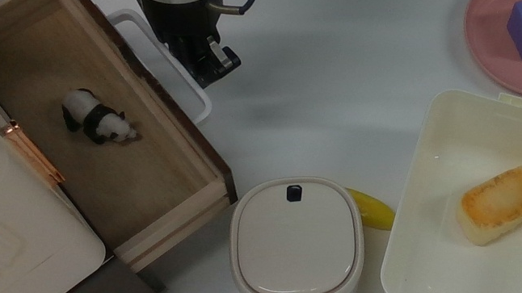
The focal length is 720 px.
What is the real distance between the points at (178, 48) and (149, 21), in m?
0.090
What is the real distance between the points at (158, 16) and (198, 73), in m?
0.115
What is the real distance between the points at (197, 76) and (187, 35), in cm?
10.6
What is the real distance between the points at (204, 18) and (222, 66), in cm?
5.7
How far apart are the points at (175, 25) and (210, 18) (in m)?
0.033
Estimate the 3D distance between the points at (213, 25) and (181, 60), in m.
0.112
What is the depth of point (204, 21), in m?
0.661
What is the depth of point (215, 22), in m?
0.678
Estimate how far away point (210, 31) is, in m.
0.681
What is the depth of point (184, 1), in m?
0.614
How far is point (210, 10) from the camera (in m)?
0.657
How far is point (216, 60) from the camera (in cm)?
70.1
